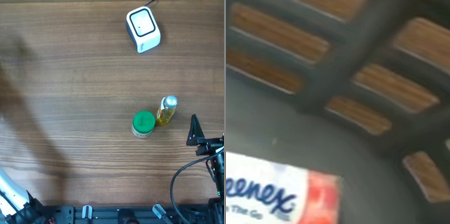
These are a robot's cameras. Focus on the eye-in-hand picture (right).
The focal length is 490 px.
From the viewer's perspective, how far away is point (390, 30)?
0.10 metres

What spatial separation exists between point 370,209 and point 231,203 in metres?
0.05

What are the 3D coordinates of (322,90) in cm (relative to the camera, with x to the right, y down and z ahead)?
(-0.5, -0.6, 13.7)

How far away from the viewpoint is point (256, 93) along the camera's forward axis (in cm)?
15.1

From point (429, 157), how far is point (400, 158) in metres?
0.01

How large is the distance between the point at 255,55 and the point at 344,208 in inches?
2.38

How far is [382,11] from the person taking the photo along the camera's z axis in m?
0.10

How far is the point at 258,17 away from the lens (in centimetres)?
11.2

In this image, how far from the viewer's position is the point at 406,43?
0.10 meters

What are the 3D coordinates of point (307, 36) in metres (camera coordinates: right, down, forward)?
(-0.007, -0.017, 0.114)

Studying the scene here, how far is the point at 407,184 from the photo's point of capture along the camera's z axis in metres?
0.15

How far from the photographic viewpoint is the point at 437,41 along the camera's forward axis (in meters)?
0.10

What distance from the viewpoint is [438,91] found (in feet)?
0.38

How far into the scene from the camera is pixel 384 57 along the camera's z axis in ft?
0.37

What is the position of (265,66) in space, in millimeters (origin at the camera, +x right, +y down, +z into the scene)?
(-20, -13, 134)
